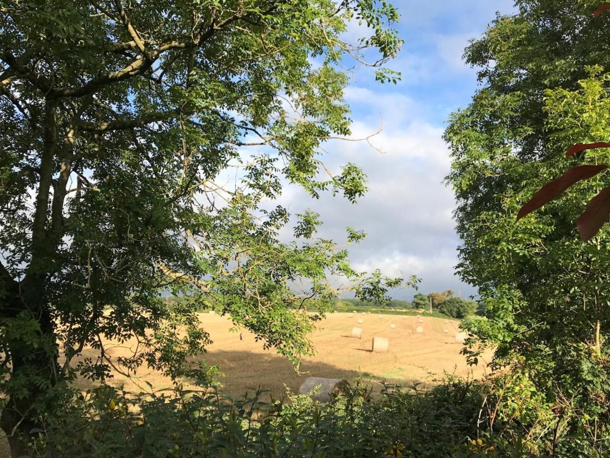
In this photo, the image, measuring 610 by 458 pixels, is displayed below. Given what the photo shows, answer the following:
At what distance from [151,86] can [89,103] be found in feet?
4.59

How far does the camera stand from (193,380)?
55.8ft

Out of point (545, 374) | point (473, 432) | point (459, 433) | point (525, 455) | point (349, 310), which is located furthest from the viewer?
point (349, 310)

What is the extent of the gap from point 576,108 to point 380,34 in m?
5.19

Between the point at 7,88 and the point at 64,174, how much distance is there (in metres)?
1.74

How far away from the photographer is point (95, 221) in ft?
21.4

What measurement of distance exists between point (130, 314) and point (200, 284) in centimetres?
125

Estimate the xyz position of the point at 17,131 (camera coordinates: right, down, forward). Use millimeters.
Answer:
(-5176, -1759, 7374)

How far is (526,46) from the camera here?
557 inches

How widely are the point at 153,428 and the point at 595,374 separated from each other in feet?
28.2

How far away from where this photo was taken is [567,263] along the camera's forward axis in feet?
27.7

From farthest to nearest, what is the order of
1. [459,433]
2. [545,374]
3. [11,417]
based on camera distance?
[545,374]
[11,417]
[459,433]

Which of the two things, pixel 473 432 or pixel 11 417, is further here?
pixel 11 417

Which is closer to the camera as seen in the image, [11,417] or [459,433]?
[459,433]

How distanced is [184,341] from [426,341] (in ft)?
83.3

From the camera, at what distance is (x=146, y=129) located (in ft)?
24.3

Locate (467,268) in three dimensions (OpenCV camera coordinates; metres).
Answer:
(4.51, 1.11, 11.23)

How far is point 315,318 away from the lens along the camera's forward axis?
7546 mm

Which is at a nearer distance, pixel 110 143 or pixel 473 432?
pixel 473 432

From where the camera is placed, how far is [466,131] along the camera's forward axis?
12978 mm

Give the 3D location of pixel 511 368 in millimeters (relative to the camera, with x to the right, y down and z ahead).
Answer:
(3475, 2350, 6759)

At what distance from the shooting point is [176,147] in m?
6.70

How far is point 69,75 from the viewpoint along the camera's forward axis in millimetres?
7015
